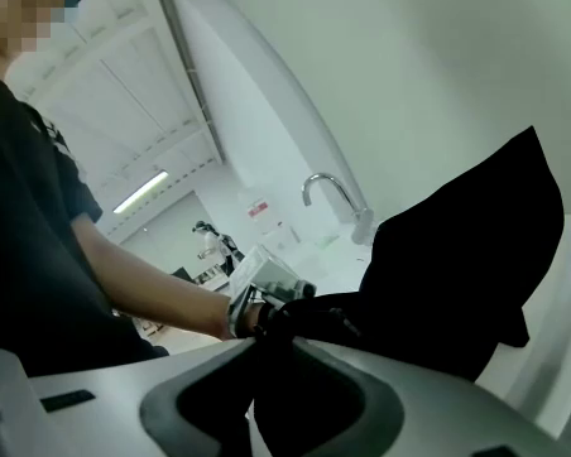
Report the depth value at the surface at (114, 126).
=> 61.2 in
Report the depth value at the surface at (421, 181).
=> 18.9 in
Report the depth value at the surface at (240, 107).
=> 41.6 in
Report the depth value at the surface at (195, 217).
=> 158.3 in
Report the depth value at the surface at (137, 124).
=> 70.1 in
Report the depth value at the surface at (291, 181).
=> 40.5 in
